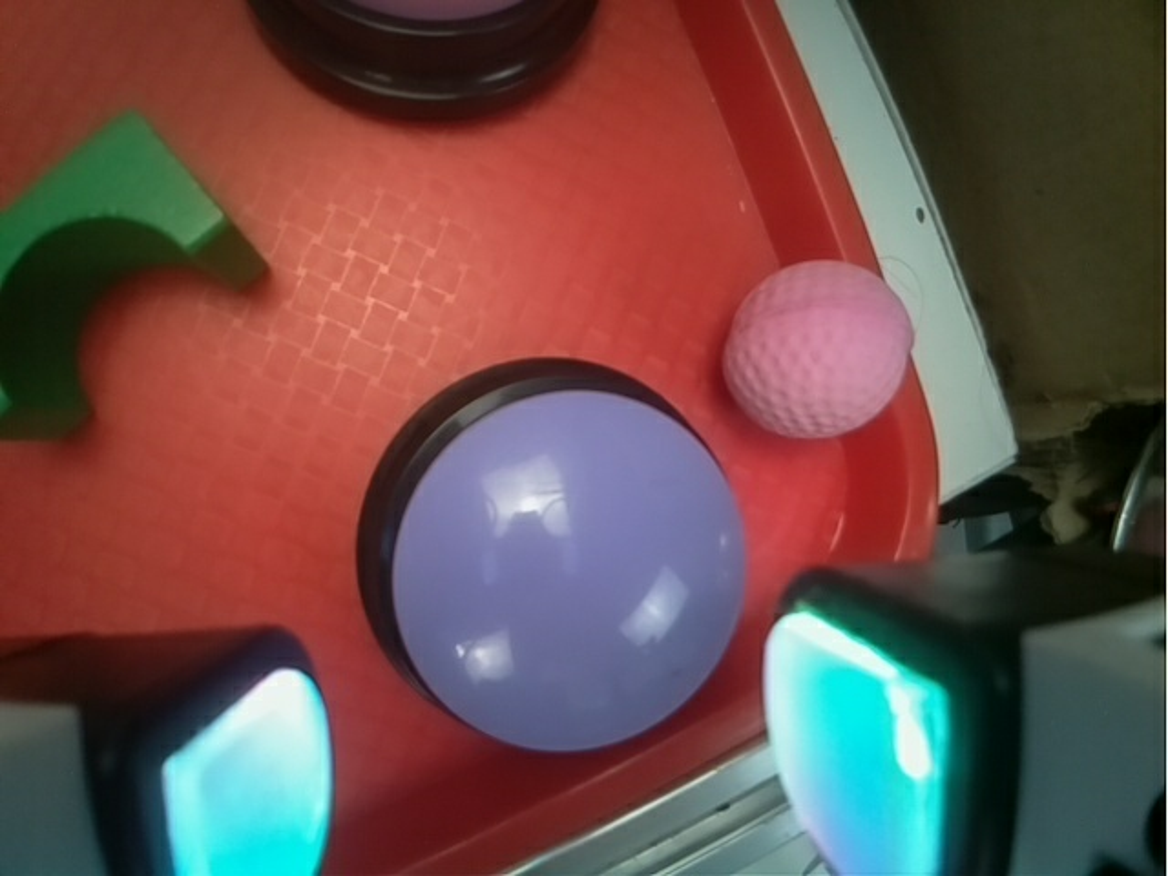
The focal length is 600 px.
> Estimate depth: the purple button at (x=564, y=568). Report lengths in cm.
I'd estimate 11.0 centimetres.
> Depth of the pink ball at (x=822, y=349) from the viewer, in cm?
It's about 12.4 centimetres away.
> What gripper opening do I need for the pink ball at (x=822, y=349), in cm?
I'd estimate 3.9 centimetres.
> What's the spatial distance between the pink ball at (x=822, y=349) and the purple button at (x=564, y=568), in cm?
About 7.0 centimetres apart.
